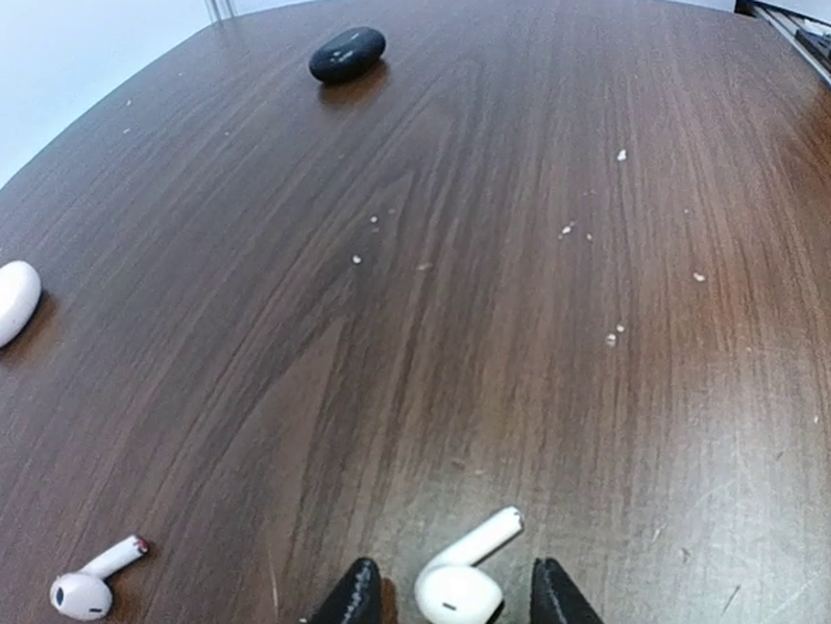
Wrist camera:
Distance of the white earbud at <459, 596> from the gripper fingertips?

about 0.7 cm

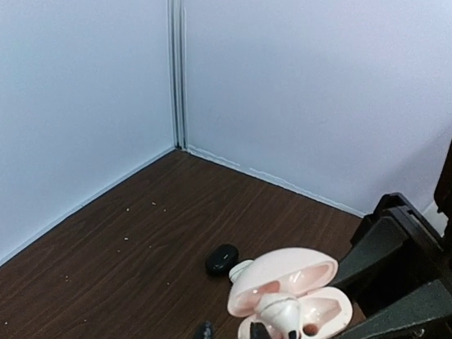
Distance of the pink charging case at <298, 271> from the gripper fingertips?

about 3.5 cm

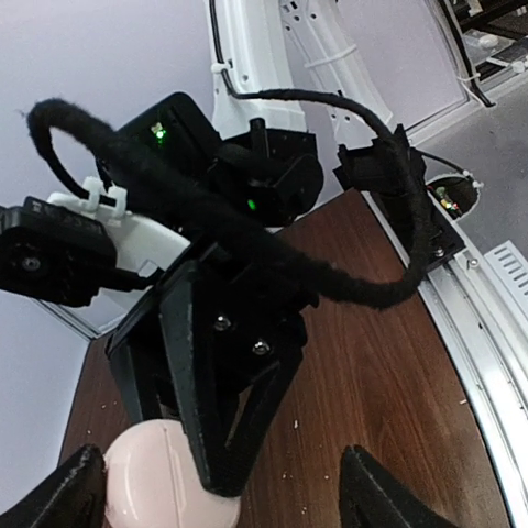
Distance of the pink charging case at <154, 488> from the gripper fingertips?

about 2.2 cm

